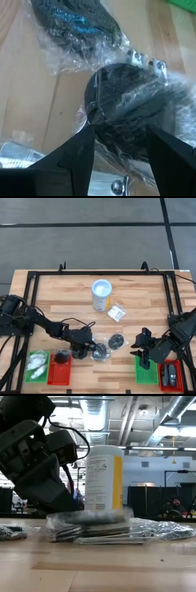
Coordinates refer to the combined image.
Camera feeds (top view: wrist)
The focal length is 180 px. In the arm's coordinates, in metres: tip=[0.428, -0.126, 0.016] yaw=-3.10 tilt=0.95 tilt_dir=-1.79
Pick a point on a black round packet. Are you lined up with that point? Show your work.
Black round packet: pixel (144, 111)
Where the gripper would land if lowered vertically: (122, 134)
Gap right in the picture ≈ 0.017 m
Gap up in the picture ≈ 0.018 m
Picture right, in the arm's axes = (cos(yaw), sin(yaw)) = (cos(-3.10), sin(-3.10)) = (-0.999, -0.042)
Picture up, in the arm's axes = (-sin(yaw), cos(yaw)) = (0.042, -0.999)
Move = gap right · picture right + gap up · picture up = 0.017 · (-0.999, -0.042) + 0.018 · (0.042, -0.999) = (-0.016, -0.019) m
Goal = tip + move = (0.428, -0.126) + (-0.016, -0.019) = (0.412, -0.145) m
Length of the move = √((-0.016)² + (-0.019)²) = 0.025 m
Lined up (within 0.02 m)? 0.025 ≥ 0.02, so no
